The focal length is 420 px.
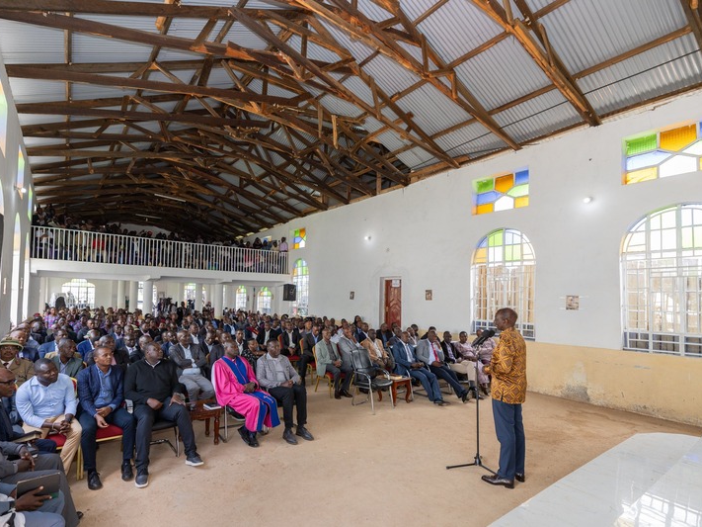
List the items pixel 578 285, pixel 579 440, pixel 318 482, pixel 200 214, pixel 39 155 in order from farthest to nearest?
pixel 200 214
pixel 39 155
pixel 578 285
pixel 579 440
pixel 318 482

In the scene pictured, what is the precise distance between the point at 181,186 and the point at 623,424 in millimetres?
13619

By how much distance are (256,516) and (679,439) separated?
10.9 feet

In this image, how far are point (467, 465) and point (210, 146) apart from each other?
10180 mm

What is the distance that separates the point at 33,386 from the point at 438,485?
3350mm

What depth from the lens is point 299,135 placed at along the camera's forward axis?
10.5m

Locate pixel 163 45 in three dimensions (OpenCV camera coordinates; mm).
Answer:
(-2506, -2903, 5552)

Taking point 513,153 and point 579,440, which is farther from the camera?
point 513,153

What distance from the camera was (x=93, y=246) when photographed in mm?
10775

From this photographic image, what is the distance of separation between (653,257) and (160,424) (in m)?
6.52

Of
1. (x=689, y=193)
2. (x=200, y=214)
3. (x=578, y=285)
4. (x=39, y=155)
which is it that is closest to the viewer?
(x=689, y=193)

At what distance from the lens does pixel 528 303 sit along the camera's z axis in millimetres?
7292

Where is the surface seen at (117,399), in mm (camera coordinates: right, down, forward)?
(-2096, 1225, 3738)

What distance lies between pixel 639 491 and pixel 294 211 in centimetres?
1228

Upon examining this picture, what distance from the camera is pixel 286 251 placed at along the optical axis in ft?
47.1

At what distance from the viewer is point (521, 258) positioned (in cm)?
746

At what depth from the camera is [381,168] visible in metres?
9.95

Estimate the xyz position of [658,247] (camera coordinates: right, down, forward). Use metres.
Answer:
(4.30, -0.22, 5.83)

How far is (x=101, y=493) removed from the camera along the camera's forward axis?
314cm

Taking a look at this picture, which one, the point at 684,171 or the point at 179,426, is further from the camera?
the point at 684,171

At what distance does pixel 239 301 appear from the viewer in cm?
1964

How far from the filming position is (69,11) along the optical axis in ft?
15.8
